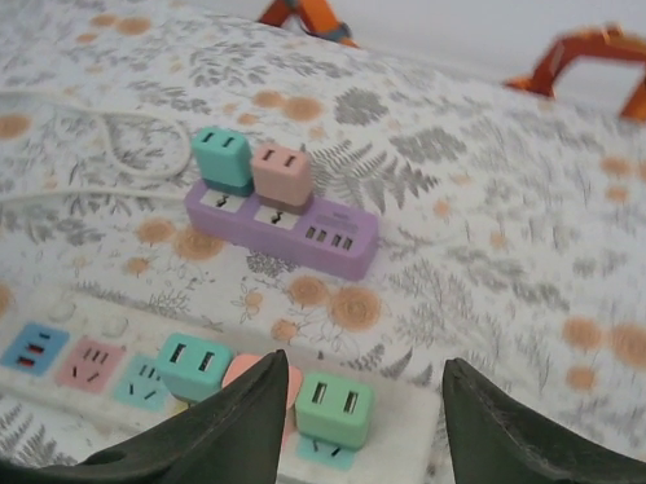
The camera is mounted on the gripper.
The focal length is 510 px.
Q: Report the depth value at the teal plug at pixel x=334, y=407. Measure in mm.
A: around 274 millimetres
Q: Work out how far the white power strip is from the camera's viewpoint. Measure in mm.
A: around 351 millimetres
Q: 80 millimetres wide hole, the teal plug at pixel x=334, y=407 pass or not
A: yes
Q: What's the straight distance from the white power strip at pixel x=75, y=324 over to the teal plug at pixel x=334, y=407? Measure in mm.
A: around 205 millimetres
